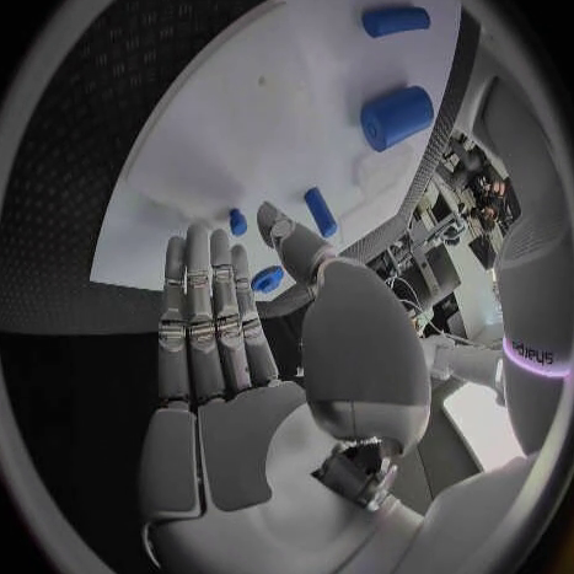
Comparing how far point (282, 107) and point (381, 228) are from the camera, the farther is point (381, 228).
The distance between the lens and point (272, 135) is nine centimetres.
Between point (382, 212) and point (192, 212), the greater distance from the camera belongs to point (382, 212).
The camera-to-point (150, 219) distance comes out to nine centimetres.
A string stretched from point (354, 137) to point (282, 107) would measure eight centimetres.
